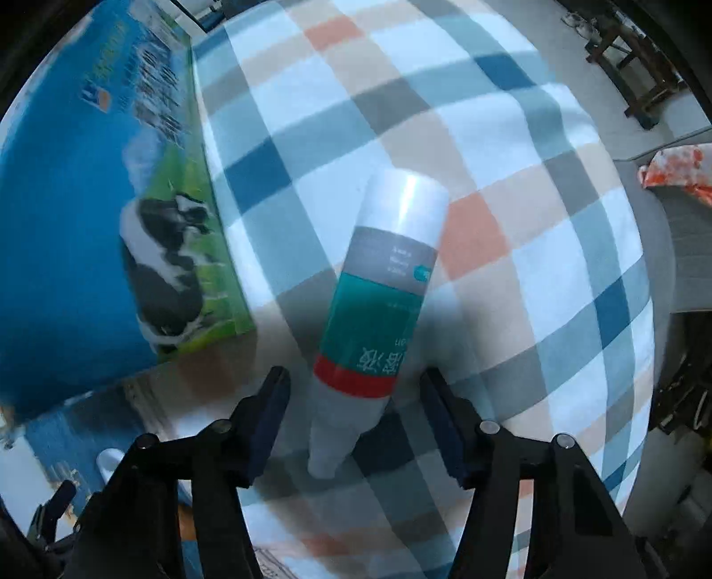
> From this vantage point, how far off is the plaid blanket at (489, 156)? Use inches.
4.3 in
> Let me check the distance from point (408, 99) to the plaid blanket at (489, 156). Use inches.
2.0 in
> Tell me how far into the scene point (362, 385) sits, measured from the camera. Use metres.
0.101 m
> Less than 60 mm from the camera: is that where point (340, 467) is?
no
